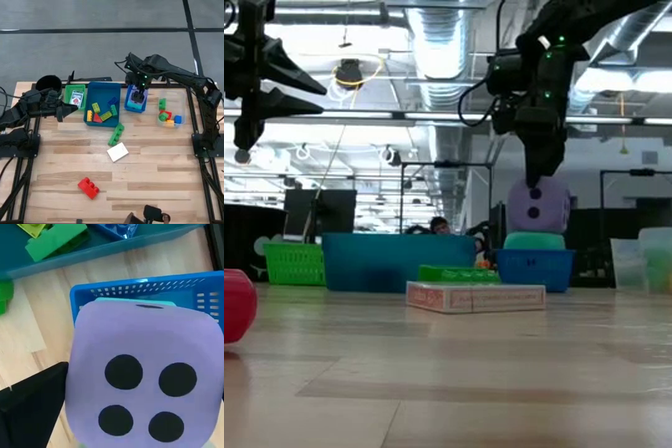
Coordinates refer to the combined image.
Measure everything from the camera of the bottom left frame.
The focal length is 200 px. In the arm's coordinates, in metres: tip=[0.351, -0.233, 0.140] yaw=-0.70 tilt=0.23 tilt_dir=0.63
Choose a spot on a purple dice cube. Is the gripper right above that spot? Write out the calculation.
Purple dice cube: at (143, 382)
Where the gripper would land: (144, 371)
Error right in the picture ≈ -0.003 m
Error up in the picture ≈ 0.000 m
Picture right, in the arm's axes = (cos(yaw), sin(yaw)) = (cos(-0.70), sin(-0.70)) = (0.765, -0.644)
Picture up, in the arm's axes = (-sin(yaw), cos(yaw)) = (0.644, 0.765)
Move = error right × picture right + error up × picture up = -0.003 × (0.765, -0.644) + 0.000 × (0.644, 0.765) = (-0.002, 0.002) m
Target = tip + move = (0.351, -0.233) + (-0.002, 0.002) = (0.349, -0.231) m
Length of the move = √((-0.002)² + 0.002²) = 0.003 m
Lined up (within 0.02 m)? 0.003 < 0.02, so yes
